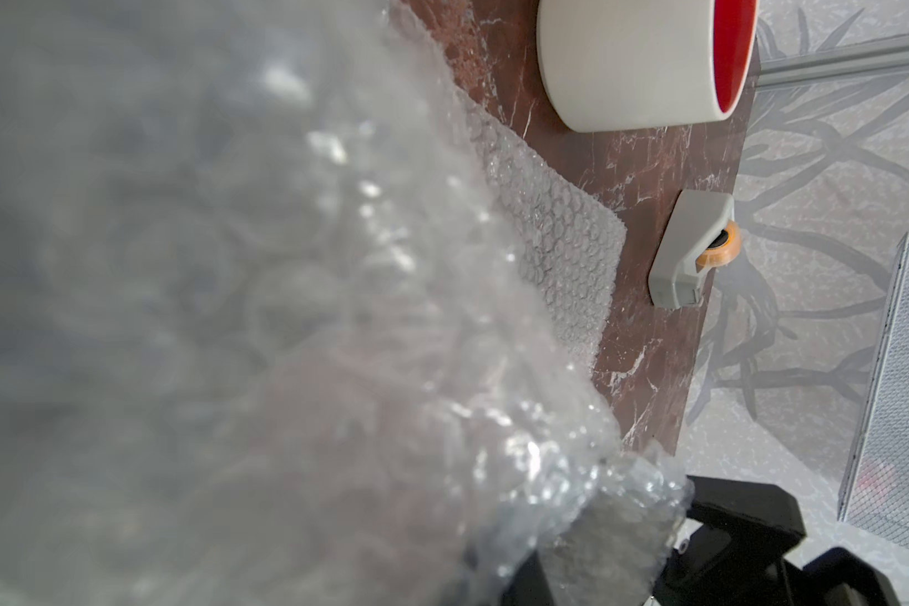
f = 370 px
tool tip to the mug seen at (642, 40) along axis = 0.120 m.
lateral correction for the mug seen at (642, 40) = Right.
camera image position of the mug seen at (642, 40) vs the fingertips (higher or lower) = Higher.
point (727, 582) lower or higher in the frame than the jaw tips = Lower.
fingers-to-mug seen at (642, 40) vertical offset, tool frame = Up 0.110 m.
